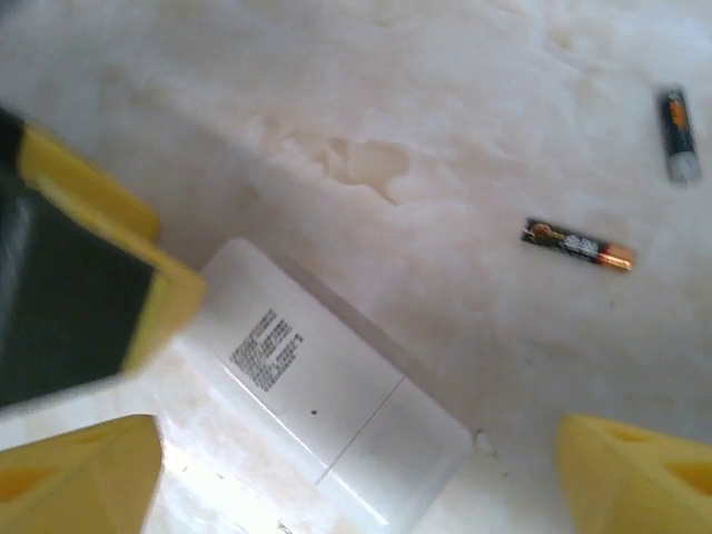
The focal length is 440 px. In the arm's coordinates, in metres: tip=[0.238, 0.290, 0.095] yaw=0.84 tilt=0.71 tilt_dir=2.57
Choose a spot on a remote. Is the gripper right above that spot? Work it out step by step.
Remote: pixel (335, 413)
Spot straight below the gripper: (382, 414)
Error right in the image ≈ -0.018 m
Error up in the image ≈ 0.000 m
Image right, in the arm's axes = (cos(yaw), sin(yaw)) = (cos(0.84), sin(0.84)) = (0.667, 0.745)
Image up, in the arm's axes = (-sin(yaw), cos(yaw)) = (-0.745, 0.667)
Move = error right × image right + error up × image up = -0.018 × (0.667, 0.745) + 0.000 × (-0.745, 0.667) = (-0.012, -0.013) m
New position = tip + move = (0.238, 0.290) + (-0.012, -0.013) = (0.226, 0.277) m
Distance to move = √((-0.012)² + (-0.013)²) = 0.018 m
Lined up (within 0.02 m)? 0.018 < 0.02, so yes
